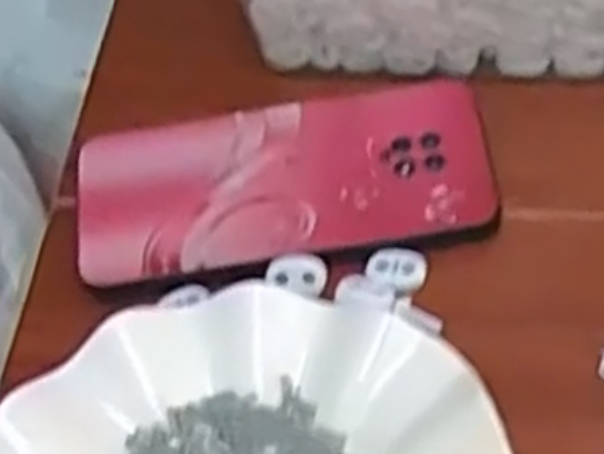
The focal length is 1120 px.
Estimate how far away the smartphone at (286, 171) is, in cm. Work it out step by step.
Edge pixels: (76, 219), (489, 152)
Real size across the line of sight ≈ 16.4 cm
Size in pixels = sqrt((489 - 76)^2 + (219 - 152)^2) = 418 px
Depth = focal length * real size / size in pixels = 1120 * 16.4 / 418 = 43.9 cm
